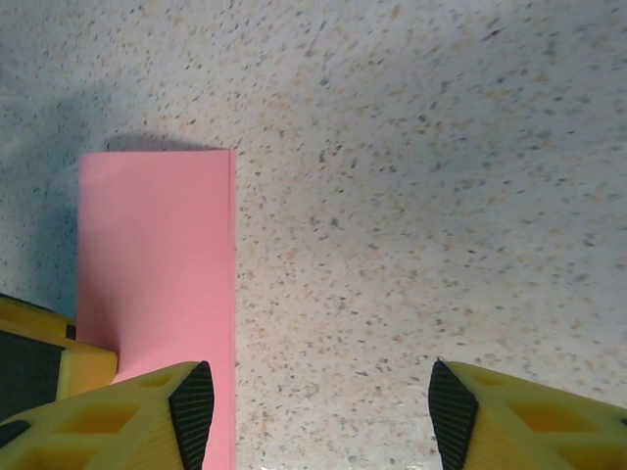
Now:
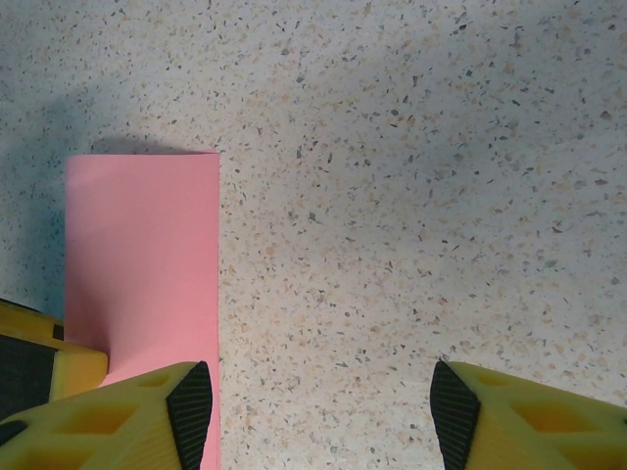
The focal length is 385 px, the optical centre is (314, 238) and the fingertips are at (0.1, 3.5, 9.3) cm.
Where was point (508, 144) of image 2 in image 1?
[540, 154]
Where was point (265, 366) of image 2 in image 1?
[283, 373]
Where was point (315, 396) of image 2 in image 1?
[334, 404]
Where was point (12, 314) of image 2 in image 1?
[20, 312]
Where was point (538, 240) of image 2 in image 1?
[568, 252]
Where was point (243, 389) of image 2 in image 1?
[259, 395]
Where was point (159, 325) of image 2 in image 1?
[174, 327]
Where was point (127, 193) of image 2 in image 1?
[144, 193]
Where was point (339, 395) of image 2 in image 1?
[358, 404]
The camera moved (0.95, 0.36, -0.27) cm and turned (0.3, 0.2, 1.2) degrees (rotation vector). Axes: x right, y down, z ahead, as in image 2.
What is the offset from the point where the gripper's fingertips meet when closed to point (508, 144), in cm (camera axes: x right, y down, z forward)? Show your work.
Same point in image 1: (540, 154)
Lens distortion: small
Corrected for the turn = (540, 154) rotated by (-0.3, -0.2, -1.2) degrees = (536, 152)
Shift in x = 536 - 508 = 28 px
Pixels from centre = 536 - 314 = 222 px
Depth = (focal length * move right - pixels from centre * move ahead) / shift = (385 * 0.95 - 222 * (-0.27)) / 28 = (365.75 - (-59.94)) / 28 = 425.69 / 28 = 15.2 cm
Right of the camera = (x - centre x) * depth / focal length = (508 - 314) * 15.2 / 385 = 7.7 cm
Down from the camera = (y - centre y) * depth / focal length = (144 - 238) * 15.2 / 385 = -3.7 cm
Offset = (right, down, depth) - fingertips = (7.7, -3.7, 15.2) - (0.1, 3.5, 9.3) = (7.6, -7.2, 5.9) cm
If I closed now, would that point be between the fingertips? no
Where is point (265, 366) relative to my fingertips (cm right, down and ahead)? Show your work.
Same point in image 1: (283, 373)
Lens distortion: small
Corrected for the turn = (283, 373) rotated by (-0.3, -0.2, -1.2) degrees = (284, 376)
Shift in x = 284 - 265 = 19 px
Pixels from centre = 284 - 314 = -30 px
Depth = (focal length * move right - pixels from centre * move ahead) / shift = (385 * 0.95 - (-30) * (-0.27)) / 19 = (365.75 - 8.1) / 19 = 357.65 / 19 = 18.8 cm
Right of the camera = (x - centre x) * depth / focal length = (265 - 314) * 18.8 / 385 = -2.4 cm
Down from the camera = (y - centre y) * depth / focal length = (366 - 238) * 18.8 / 385 = 6.3 cm
Offset = (right, down, depth) - fingertips = (-2.4, 6.3, 18.8) - (0.1, 3.5, 9.3) = (-2.5, 2.8, 9.5) cm
If I closed now, would that point be between the fingertips? no
